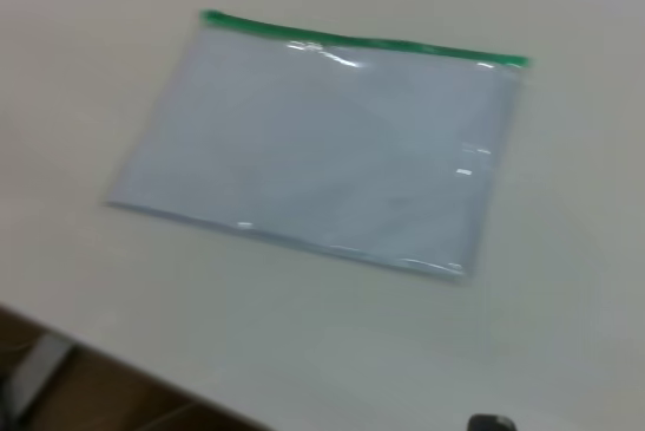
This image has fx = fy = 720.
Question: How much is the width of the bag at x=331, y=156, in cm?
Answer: 30.3

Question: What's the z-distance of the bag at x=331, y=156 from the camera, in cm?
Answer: 62.1

